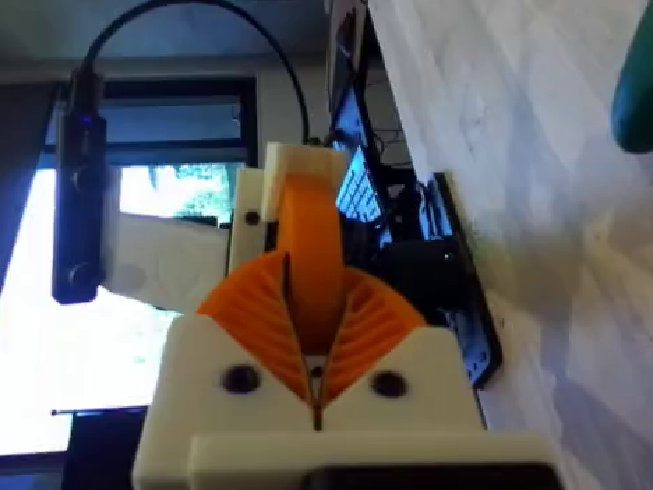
> Guess how far the point at (205, 97) is from the lens.
1: 92 cm 2: 333 cm 3: 175 cm 4: 634 cm
2
> I want to know how far the point at (35, 48) is from the camera.
1: 306 cm 2: 113 cm 3: 68 cm 4: 186 cm
1
> Going by depth from the camera, is the point at (148, 318) the nearer one relative to the point at (590, 397)?
1: Yes 2: No
2
> If you measured from the camera, would the point at (551, 143) or the point at (18, 318) be closer?
1: the point at (551, 143) 2: the point at (18, 318)
1
